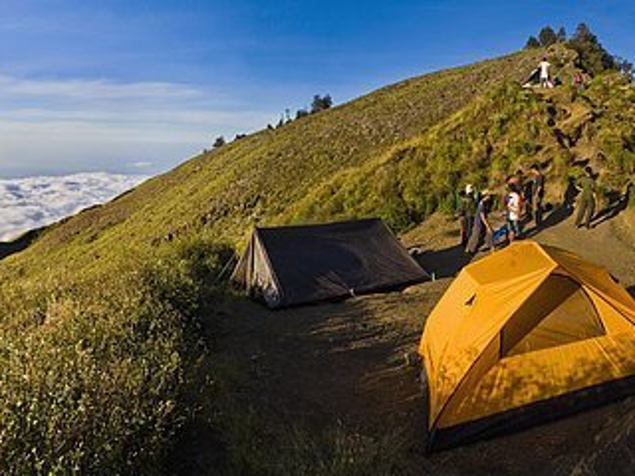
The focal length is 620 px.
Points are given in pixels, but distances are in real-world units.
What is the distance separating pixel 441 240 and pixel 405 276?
495 cm

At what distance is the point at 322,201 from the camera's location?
28.9 meters

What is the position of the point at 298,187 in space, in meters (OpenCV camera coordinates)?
(-1.45, -3.61, 44.53)

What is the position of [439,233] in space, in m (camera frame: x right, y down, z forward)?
(4.09, -0.17, 22.10)

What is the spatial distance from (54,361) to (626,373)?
7.88 m

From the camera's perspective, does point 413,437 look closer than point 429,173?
Yes

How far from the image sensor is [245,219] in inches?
1622

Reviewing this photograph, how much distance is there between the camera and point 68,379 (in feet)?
17.2

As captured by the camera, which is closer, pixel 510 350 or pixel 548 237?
pixel 510 350

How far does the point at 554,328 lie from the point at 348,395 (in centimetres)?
316

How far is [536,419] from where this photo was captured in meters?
8.83

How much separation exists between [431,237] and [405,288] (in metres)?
5.88

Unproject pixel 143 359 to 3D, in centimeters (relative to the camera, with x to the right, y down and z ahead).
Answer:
(-186, 131, 642)

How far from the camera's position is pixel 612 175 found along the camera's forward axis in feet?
75.2

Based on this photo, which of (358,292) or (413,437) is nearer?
(413,437)

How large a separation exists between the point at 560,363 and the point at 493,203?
14.9 metres

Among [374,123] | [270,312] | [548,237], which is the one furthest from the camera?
[374,123]

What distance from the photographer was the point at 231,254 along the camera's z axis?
19.5 metres

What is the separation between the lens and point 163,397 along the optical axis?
6471mm

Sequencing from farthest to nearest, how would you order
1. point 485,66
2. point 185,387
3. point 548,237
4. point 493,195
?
point 485,66 → point 493,195 → point 548,237 → point 185,387

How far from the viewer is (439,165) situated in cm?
2691

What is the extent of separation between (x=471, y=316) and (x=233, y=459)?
4.26 m

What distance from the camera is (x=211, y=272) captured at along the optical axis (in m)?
17.3
